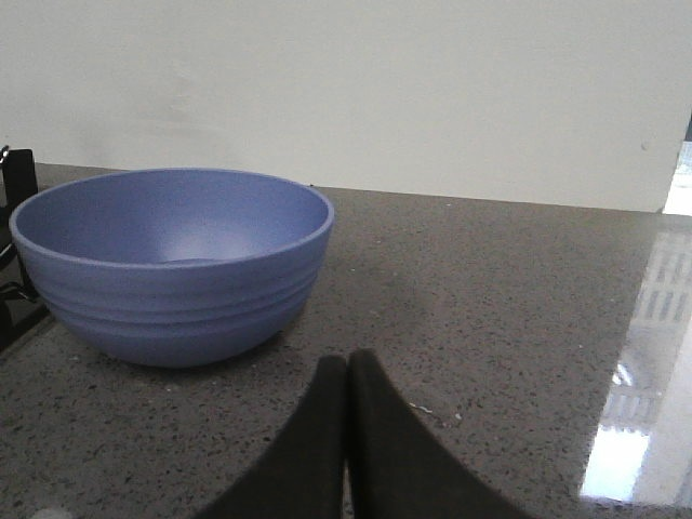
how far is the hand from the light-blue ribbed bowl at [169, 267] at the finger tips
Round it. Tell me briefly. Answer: Close to 4 inches.
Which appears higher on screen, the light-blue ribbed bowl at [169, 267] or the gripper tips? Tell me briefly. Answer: In the photo, the light-blue ribbed bowl at [169, 267] appears higher than the gripper tips.
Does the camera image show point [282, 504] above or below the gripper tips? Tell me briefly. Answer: Point [282, 504] appears below the gripper tips in the camera image.
